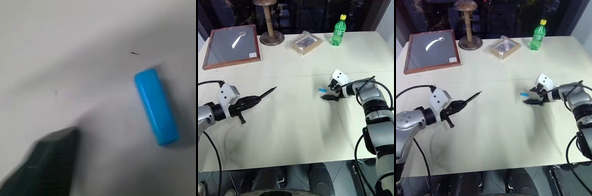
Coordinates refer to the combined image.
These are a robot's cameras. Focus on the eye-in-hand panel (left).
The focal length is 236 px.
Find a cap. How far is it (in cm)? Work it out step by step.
Location: (156, 106)
Edge pixels: (143, 71), (170, 142)
Size in pixels = √((170 − 143)² + (142 − 71)²) = 76 px
Real size ≈ 3.4 cm
Distance = focal length × real size ÷ size in pixels = 236 × 3.4 ÷ 76 = 10.6 cm
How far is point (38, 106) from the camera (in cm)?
10.8
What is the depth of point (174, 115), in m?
0.104
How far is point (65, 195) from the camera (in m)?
0.080
